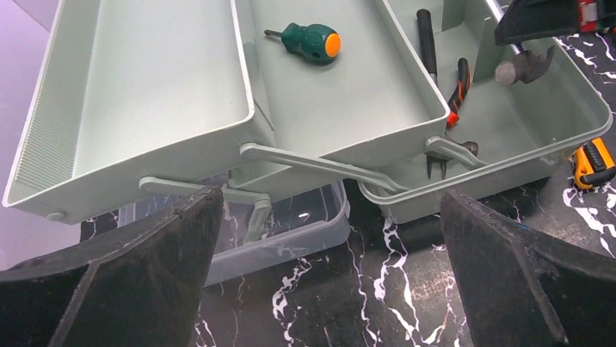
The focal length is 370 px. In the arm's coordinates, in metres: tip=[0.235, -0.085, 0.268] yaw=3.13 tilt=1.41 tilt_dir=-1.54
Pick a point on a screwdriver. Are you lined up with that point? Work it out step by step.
Screwdriver: at (311, 40)
Going straight down, the gripper lands at: (387, 299)
Gap right in the image ≈ -0.044 m
Gap up in the image ≈ 0.206 m
Image right, in the arm's axes = (cos(yaw), sin(yaw)) = (cos(3.13), sin(3.13)) = (-1.000, 0.012)
Image up, in the arm's axes = (-sin(yaw), cos(yaw)) = (-0.012, -1.000)
Move = gap right * image right + gap up * image up = -0.044 * (-1.000, 0.012) + 0.206 * (-0.012, -1.000) = (0.042, -0.207) m
Goal = tip + move = (0.235, -0.085) + (0.042, -0.207) = (0.277, -0.292) m
Length of the move = sqrt(0.042^2 + (-0.207)^2) = 0.211 m
Lined up (within 0.02 m)? 0.211 >= 0.02, so no
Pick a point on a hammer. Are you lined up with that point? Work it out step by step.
Hammer: at (528, 65)
Going straight down, the gripper lands at: (387, 299)
Gap right in the image ≈ 0.129 m
Gap up in the image ≈ 0.138 m
Image right, in the arm's axes = (cos(yaw), sin(yaw)) = (cos(3.13), sin(3.13)) = (-1.000, 0.012)
Image up, in the arm's axes = (-sin(yaw), cos(yaw)) = (-0.012, -1.000)
Move = gap right * image right + gap up * image up = 0.129 * (-1.000, 0.012) + 0.138 * (-0.012, -1.000) = (-0.131, -0.136) m
Goal = tip + move = (0.235, -0.085) + (-0.131, -0.136) = (0.104, -0.221) m
Length of the move = sqrt((-0.131)^2 + (-0.136)^2) = 0.189 m
Lined up (within 0.02 m)? 0.189 >= 0.02, so no
